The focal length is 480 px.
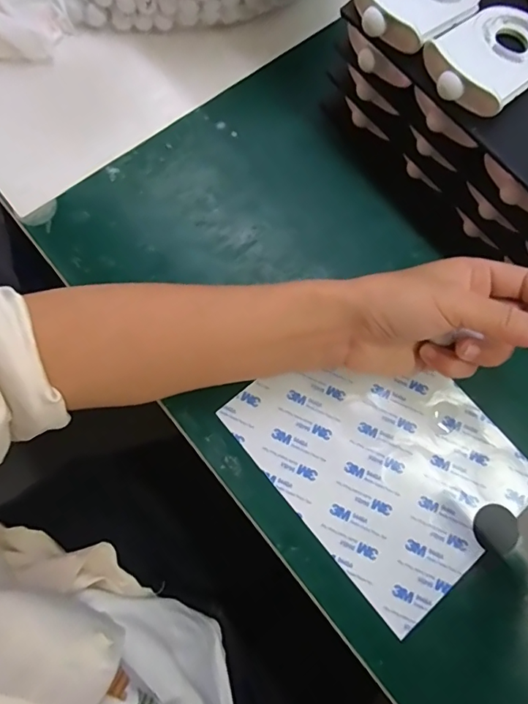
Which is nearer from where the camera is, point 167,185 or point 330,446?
point 330,446

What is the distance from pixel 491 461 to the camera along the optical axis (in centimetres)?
31.5

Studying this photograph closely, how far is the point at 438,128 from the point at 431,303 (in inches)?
5.29

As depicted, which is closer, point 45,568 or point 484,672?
point 484,672

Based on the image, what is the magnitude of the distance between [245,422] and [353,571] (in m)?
0.112

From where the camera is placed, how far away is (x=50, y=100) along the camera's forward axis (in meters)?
0.419

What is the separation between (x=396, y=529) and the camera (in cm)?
30.2

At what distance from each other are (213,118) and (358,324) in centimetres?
22.6

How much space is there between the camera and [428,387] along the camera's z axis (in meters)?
0.326

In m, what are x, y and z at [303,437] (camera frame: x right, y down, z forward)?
(0.026, 0.056, 0.317)

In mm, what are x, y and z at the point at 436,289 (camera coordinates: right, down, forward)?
(90, -33, 248)

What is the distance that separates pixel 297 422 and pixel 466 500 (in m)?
0.119

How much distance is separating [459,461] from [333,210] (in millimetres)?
204

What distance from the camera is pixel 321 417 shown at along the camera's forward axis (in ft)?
1.051

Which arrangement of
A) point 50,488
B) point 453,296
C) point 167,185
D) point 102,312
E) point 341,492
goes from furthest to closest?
point 50,488 → point 167,185 → point 341,492 → point 102,312 → point 453,296

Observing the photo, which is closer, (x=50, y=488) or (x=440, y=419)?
(x=440, y=419)

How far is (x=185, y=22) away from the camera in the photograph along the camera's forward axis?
1.275ft

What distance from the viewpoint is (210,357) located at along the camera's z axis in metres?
0.279

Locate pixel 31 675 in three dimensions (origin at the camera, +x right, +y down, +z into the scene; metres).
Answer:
(-0.102, 0.142, 0.221)

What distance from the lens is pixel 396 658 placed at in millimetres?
285

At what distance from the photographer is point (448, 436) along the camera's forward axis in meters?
0.318

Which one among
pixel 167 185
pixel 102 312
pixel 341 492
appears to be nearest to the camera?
pixel 102 312

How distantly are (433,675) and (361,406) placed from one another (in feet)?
0.527
